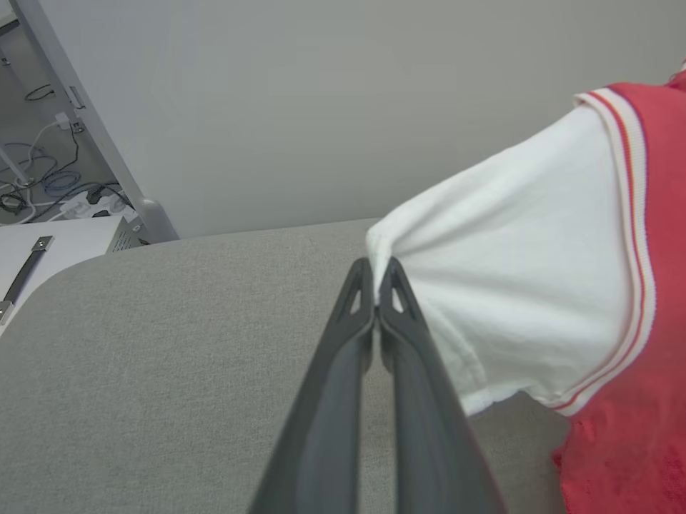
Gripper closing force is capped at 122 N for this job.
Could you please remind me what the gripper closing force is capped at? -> The gripper closing force is capped at 122 N.
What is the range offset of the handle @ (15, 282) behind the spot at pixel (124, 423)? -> The handle @ (15, 282) is farther by 13.9 inches.
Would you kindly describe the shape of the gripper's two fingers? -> They are long and taper to narrow tips.
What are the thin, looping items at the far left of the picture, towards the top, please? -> Cables
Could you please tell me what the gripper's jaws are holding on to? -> The white part of the cloth
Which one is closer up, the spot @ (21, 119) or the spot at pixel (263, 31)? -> The spot at pixel (263, 31) is closest.
